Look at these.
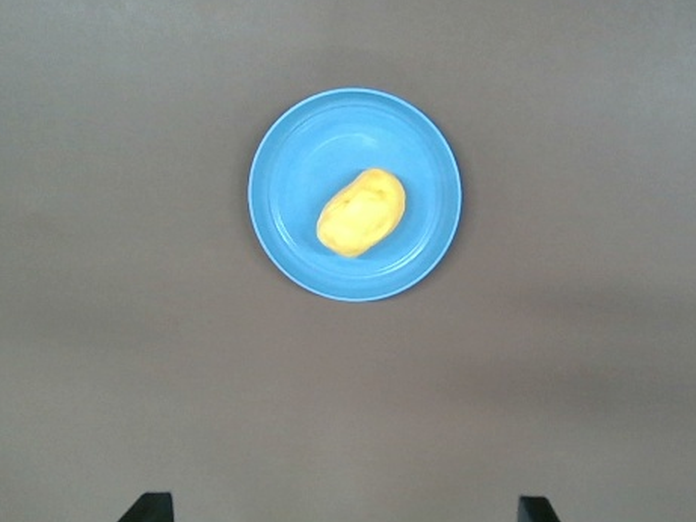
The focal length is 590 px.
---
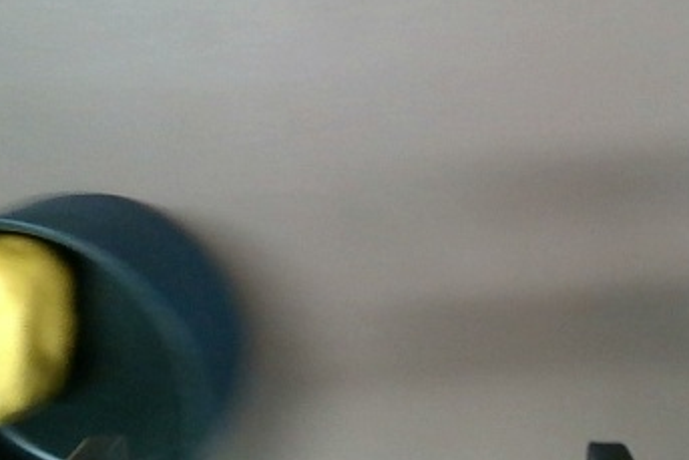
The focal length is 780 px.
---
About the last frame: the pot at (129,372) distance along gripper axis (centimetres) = 21.9
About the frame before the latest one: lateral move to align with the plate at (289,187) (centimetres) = 8.2 left
